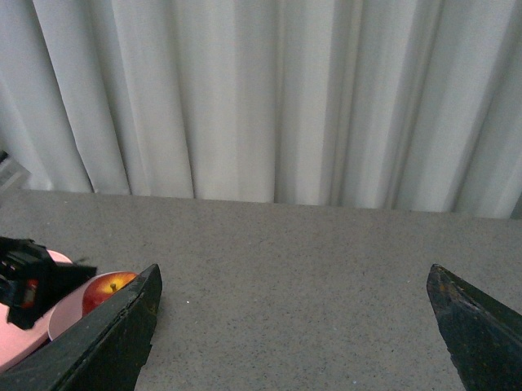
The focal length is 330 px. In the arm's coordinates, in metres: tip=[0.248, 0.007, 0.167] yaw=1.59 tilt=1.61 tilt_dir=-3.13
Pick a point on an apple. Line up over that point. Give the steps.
Apple: at (106, 285)
Going straight down, the gripper lands: below the picture
Error right in the picture ≈ -0.201 m
Error up in the picture ≈ 0.219 m
Picture right, in the arm's axes = (cos(yaw), sin(yaw)) = (cos(1.59), sin(1.59)) = (-0.019, 1.000)
Picture up, in the arm's axes = (-sin(yaw), cos(yaw)) = (-1.000, -0.019)
Move = error right × picture right + error up × picture up = -0.201 × (-0.019, 1.000) + 0.219 × (-1.000, -0.019) = (-0.215, -0.205) m
Target = tip + move = (0.248, 0.007) + (-0.215, -0.205) = (0.033, -0.198) m
Distance to move = √((-0.215)² + (-0.205)²) = 0.297 m
Lined up before the move (within 0.02 m)? 0.297 ≥ 0.02, so no
